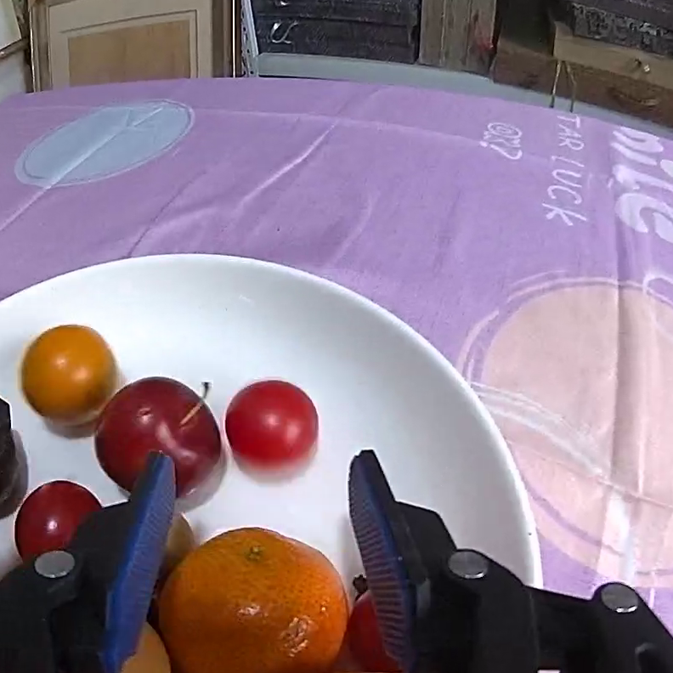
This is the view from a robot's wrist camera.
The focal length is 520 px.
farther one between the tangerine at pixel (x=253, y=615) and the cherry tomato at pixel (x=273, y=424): cherry tomato
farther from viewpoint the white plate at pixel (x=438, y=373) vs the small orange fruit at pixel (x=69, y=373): small orange fruit
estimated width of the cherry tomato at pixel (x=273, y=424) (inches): 1.2
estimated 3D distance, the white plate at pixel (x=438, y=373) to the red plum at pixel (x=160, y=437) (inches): 3.6
